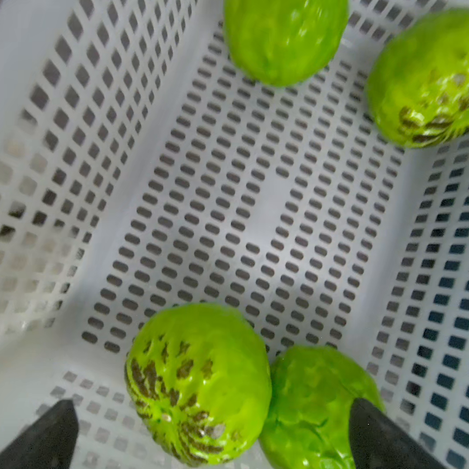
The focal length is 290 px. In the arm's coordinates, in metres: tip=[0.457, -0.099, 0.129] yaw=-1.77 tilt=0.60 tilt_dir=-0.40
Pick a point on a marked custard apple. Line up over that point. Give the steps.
Marked custard apple: at (197, 362)
Where the gripper would land: (196, 386)
Error right in the image ≈ 0.000 m
Error up in the image ≈ 0.008 m
Image right, in the arm's axes = (cos(yaw), sin(yaw)) = (cos(-1.77), sin(-1.77)) = (-0.198, -0.980)
Image up, in the arm's axes = (-sin(yaw), cos(yaw)) = (0.980, -0.198)
Move = error right × image right + error up × image up = 0.000 × (-0.198, -0.980) + 0.008 × (0.980, -0.198) = (0.008, -0.002) m
Goal = tip + move = (0.457, -0.099) + (0.008, -0.002) = (0.465, -0.101) m
Distance to move = √(0.008² + (-0.002)²) = 0.008 m
Lined up to begin with (within 0.02 m)? 0.008 < 0.02, so yes
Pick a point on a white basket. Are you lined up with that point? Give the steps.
White basket: at (122, 183)
Where the gripper would land: (196, 386)
Error right in the image ≈ -0.042 m
Error up in the image ≈ 0.104 m
Image right, in the arm's axes = (cos(yaw), sin(yaw)) = (cos(-1.77), sin(-1.77)) = (-0.198, -0.980)
Image up, in the arm's axes = (-sin(yaw), cos(yaw)) = (0.980, -0.198)
Move = error right × image right + error up × image up = -0.042 × (-0.198, -0.980) + 0.104 × (0.980, -0.198) = (0.110, 0.021) m
Goal = tip + move = (0.457, -0.099) + (0.110, 0.021) = (0.567, -0.078) m
Distance to move = √(0.110² + 0.021²) = 0.112 m
Lined up (within 0.02 m)? 0.112 ≥ 0.02, so no
